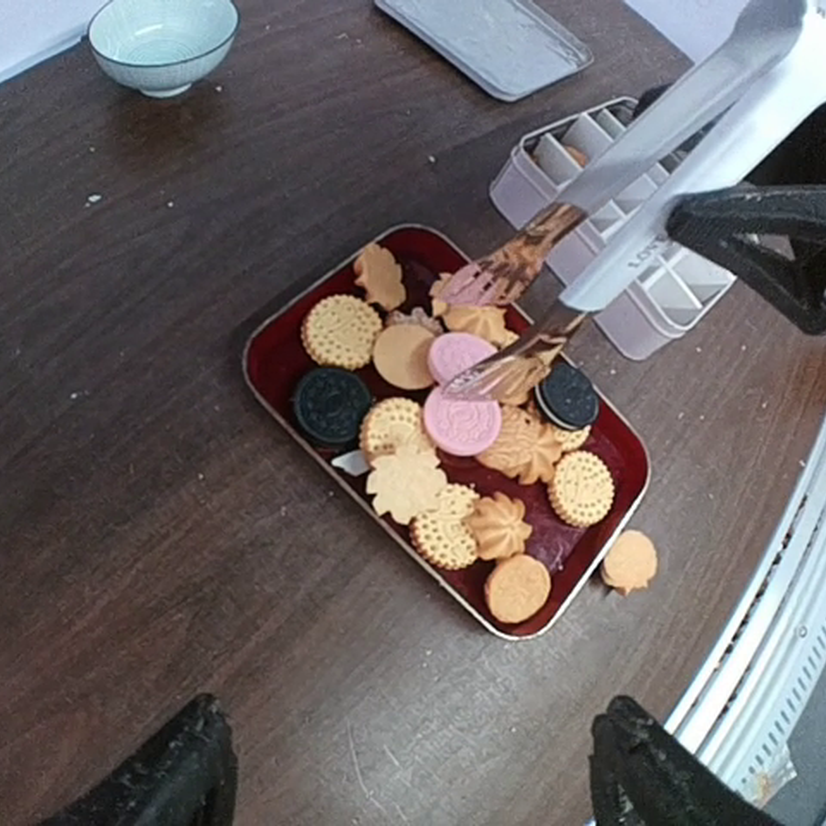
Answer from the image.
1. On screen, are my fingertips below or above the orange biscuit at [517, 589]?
In the picture, the fingertips are below the orange biscuit at [517, 589].
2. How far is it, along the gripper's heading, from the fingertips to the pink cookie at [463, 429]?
Looks like 23.5 centimetres.
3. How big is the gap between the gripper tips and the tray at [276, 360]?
26.8 centimetres in a straight line.
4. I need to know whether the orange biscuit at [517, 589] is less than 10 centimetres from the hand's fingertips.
No
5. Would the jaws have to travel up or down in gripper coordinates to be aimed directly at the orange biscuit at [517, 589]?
Shift down.
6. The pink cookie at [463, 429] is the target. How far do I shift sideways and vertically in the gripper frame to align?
Move 2.9 centimetres to the right and 4.7 centimetres down.
